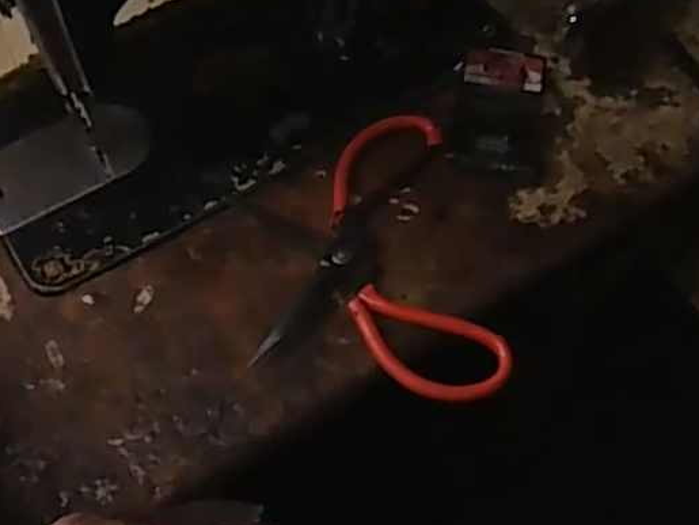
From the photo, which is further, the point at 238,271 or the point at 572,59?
the point at 572,59

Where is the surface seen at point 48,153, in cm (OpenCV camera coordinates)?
(-19.8, -7.1, 52.0)

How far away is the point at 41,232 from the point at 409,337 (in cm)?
23.9

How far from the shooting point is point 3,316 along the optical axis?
0.47 meters

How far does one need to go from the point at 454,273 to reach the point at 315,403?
0.12 meters

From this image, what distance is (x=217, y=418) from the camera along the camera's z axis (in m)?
0.44

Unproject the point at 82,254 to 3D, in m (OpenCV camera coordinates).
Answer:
(-0.166, -0.005, 0.489)

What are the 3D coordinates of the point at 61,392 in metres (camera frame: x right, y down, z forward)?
(-0.162, 0.074, 0.444)

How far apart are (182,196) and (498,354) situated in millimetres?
223

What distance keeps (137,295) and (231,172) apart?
0.10 metres

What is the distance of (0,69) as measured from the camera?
1.847 feet

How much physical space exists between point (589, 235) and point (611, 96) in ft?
0.36

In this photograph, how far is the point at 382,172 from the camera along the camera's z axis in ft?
1.69

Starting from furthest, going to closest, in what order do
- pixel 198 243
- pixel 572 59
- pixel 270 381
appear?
pixel 572 59 → pixel 198 243 → pixel 270 381

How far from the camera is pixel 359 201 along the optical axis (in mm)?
506

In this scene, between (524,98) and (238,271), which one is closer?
(238,271)

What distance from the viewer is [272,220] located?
0.50m

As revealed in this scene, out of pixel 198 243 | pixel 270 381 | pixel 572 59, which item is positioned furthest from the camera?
pixel 572 59

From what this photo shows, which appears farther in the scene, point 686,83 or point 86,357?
point 686,83

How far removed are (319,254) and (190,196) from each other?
0.10 m

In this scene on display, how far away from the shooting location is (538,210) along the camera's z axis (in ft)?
1.64

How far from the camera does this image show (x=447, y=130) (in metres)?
0.52

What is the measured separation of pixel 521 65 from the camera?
53.6 centimetres
